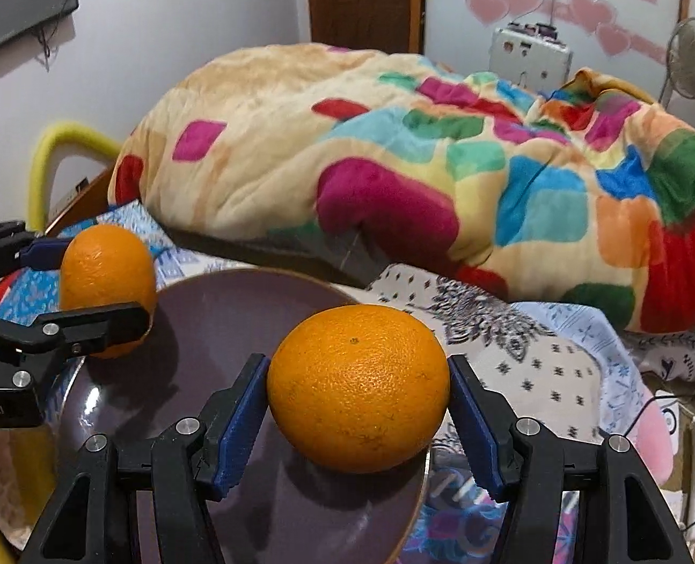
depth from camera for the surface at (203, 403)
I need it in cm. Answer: 15.3 centimeters.
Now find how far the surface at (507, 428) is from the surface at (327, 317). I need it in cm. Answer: 6.7 centimeters.
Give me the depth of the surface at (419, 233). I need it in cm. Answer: 32.1 centimeters.
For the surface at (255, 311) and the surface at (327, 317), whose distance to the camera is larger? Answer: The surface at (255, 311).
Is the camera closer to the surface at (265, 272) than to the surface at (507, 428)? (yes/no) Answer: No.
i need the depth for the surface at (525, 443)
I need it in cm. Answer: 6.3 centimeters.
